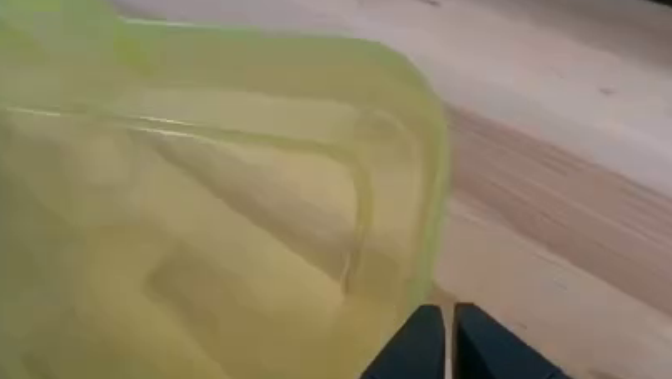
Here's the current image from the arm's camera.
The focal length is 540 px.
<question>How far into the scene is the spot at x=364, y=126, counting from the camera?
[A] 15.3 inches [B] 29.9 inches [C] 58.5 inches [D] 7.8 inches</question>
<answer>D</answer>
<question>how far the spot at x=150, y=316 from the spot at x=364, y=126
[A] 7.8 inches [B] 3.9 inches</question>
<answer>B</answer>
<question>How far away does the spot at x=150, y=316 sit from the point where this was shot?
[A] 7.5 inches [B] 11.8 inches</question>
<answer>A</answer>
